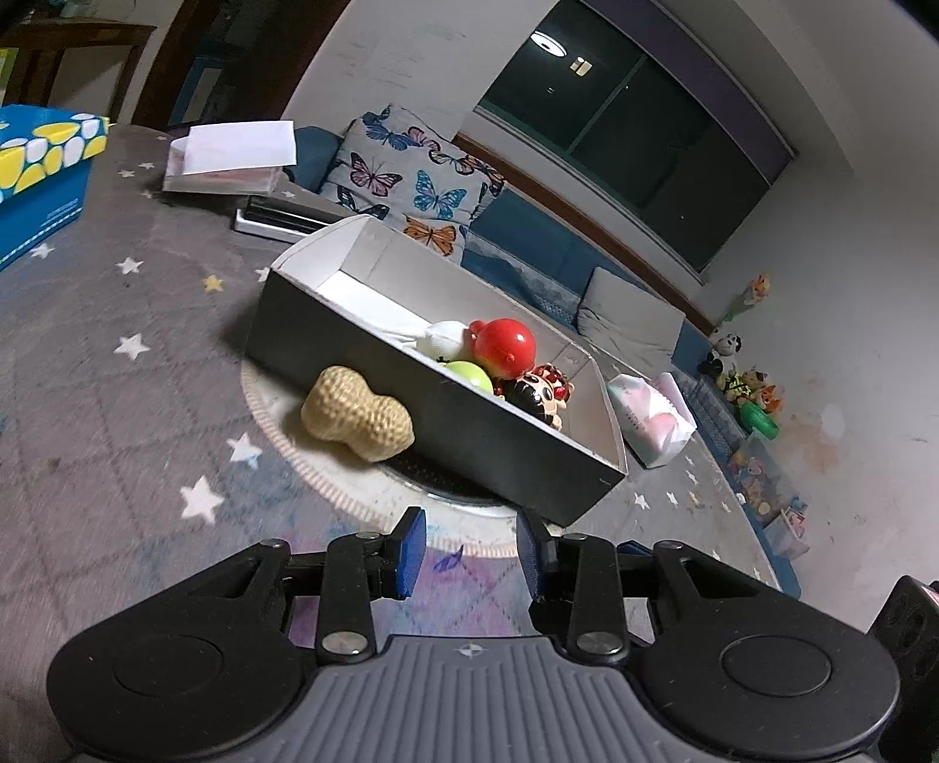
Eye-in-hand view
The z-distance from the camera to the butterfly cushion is 1.470 m.
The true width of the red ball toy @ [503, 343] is 0.050 m.
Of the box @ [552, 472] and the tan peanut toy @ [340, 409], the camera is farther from the box.
